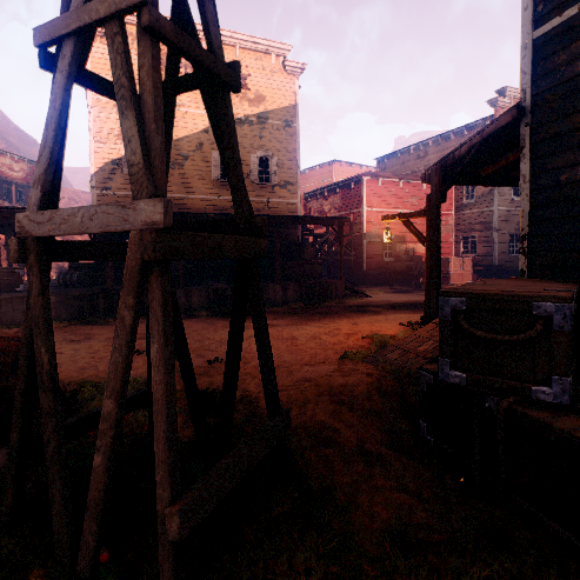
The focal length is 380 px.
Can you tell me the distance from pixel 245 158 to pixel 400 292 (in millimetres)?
10866

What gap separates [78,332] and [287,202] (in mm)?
12348

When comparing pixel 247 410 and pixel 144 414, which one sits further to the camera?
pixel 144 414

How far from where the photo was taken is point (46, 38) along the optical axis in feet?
8.48

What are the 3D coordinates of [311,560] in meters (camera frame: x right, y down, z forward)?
(0.14, 1.86, 2.68)

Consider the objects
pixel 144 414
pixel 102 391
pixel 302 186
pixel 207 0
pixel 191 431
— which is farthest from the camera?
pixel 302 186

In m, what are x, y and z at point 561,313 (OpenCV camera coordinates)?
(2.09, 0.18, 3.01)

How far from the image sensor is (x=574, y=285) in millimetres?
3881

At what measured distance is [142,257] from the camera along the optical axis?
2.26 m

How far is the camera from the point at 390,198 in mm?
25208

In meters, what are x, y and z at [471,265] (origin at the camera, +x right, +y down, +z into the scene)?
(12.25, -1.71, 26.02)

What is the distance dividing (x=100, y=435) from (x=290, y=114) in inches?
782

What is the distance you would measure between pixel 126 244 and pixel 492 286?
3.68 meters

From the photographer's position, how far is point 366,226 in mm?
24501

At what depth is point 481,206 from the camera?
86.5 feet

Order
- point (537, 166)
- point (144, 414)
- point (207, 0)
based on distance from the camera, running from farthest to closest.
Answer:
1. point (537, 166)
2. point (144, 414)
3. point (207, 0)

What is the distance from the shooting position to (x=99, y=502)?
243cm

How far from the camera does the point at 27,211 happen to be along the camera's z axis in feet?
8.88

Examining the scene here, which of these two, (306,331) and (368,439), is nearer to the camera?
(368,439)

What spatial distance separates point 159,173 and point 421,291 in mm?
20559

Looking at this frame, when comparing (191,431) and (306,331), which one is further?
(306,331)

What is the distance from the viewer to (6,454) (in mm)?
2847

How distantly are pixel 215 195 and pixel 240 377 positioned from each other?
43.4 ft
